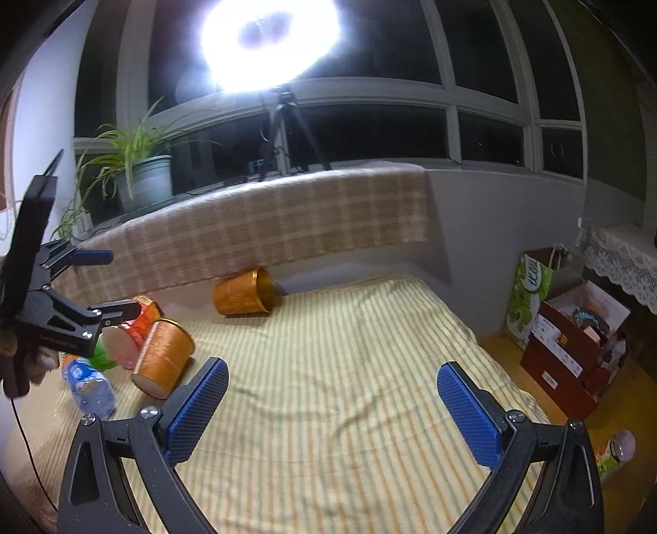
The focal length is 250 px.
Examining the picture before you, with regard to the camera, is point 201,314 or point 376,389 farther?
point 201,314

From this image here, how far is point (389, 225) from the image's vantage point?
40.7 cm

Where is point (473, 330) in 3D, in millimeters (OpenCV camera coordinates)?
(380, 121, 587)

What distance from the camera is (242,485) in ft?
0.500

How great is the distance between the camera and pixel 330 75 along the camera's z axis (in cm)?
87.9

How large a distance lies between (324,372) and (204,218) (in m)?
0.290

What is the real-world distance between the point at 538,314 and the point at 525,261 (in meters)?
0.144

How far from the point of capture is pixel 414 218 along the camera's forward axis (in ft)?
1.320

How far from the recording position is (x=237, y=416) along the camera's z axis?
222mm

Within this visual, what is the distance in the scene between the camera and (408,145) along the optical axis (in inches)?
42.99

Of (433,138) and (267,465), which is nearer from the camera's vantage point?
(267,465)

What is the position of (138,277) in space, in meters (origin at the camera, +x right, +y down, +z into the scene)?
(-0.349, -0.015, 0.365)

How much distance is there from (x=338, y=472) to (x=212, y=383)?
14.1 centimetres

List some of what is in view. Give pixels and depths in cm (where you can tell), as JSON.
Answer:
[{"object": "checked ledge", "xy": [267, 217], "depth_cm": 37.2}, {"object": "striped cloth", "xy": [348, 369], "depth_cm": 26.5}, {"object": "plant", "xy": [139, 172], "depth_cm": 37.0}, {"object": "blue bottle", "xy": [88, 386]}, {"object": "ring light", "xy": [269, 41]}]

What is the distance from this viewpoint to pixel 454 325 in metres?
0.305

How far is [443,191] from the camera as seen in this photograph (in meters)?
0.400

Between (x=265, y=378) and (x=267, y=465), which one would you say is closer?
(x=267, y=465)

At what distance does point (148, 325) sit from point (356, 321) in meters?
0.308
